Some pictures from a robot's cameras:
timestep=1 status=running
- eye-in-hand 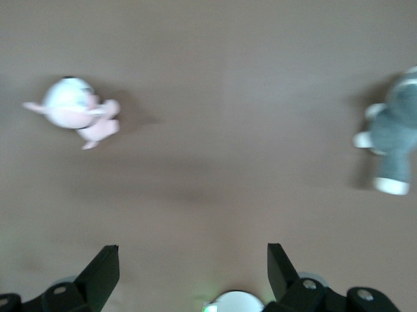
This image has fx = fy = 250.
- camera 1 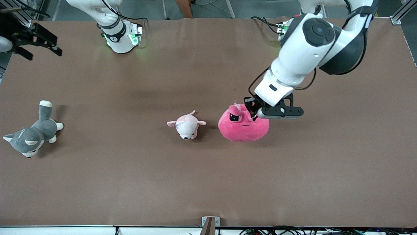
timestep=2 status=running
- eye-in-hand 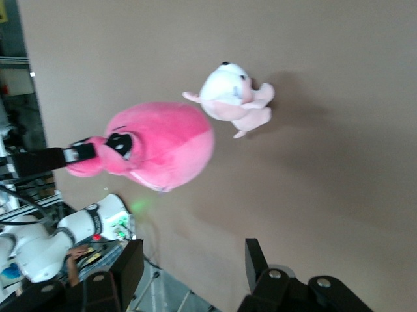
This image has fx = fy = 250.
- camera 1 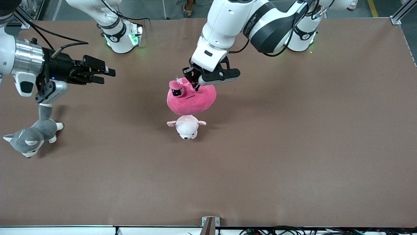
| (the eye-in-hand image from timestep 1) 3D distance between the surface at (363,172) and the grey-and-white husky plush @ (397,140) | 12.7 centimetres |
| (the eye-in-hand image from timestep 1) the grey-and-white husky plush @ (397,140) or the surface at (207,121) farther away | the surface at (207,121) |
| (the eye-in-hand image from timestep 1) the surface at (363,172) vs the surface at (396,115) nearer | the surface at (396,115) |
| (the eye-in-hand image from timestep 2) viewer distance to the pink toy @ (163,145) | 31.2 centimetres |
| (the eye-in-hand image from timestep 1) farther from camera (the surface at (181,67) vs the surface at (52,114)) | the surface at (181,67) |
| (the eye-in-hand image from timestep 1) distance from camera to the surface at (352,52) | 59.9 centimetres |
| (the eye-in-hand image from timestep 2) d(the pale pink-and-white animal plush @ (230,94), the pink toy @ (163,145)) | 20.6 centimetres |
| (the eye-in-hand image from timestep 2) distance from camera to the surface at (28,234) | 85.6 centimetres |
